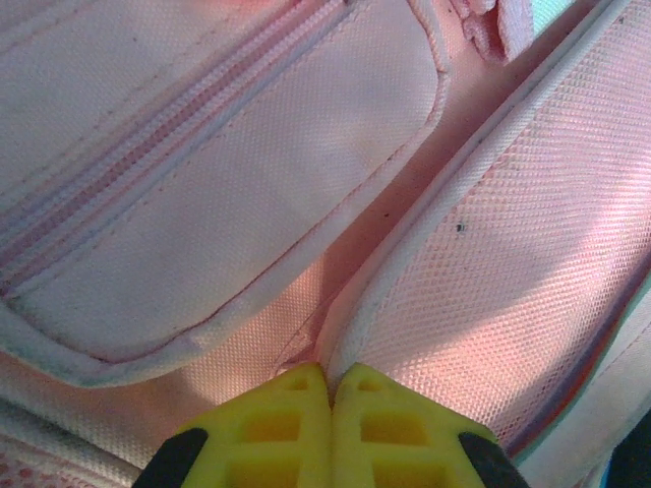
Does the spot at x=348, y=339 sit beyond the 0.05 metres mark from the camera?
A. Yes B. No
A. Yes
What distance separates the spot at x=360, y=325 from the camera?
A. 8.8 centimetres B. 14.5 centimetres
A. 8.8 centimetres
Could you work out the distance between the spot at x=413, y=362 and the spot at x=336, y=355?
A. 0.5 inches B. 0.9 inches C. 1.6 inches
B. 0.9 inches
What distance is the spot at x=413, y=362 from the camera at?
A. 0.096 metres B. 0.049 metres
A. 0.096 metres
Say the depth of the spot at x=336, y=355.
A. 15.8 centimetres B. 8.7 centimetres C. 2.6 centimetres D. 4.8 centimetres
B. 8.7 centimetres
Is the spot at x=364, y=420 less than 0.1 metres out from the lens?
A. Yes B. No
A. Yes
